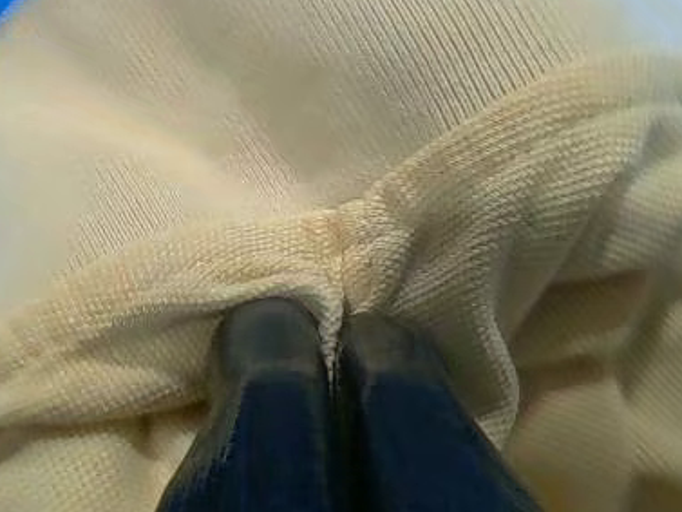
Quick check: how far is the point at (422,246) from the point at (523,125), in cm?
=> About 1.9 cm
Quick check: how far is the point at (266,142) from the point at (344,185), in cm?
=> About 1.5 cm
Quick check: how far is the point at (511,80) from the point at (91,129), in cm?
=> About 6.6 cm
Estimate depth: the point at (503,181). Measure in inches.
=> About 3.5 in
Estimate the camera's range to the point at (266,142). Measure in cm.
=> About 11.1 cm
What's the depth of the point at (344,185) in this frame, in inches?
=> About 4.1 in
